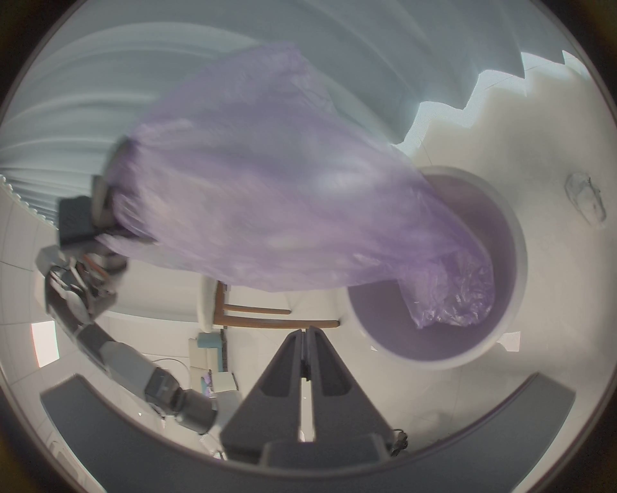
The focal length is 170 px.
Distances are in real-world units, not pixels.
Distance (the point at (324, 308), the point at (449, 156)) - 0.602 meters
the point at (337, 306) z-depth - 0.539 meters
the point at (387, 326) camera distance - 0.207 meters
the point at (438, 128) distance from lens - 0.302 meters
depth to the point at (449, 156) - 0.285 meters
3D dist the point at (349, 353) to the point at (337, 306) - 0.158 meters
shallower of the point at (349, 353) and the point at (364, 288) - the point at (364, 288)
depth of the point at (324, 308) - 0.593 meters
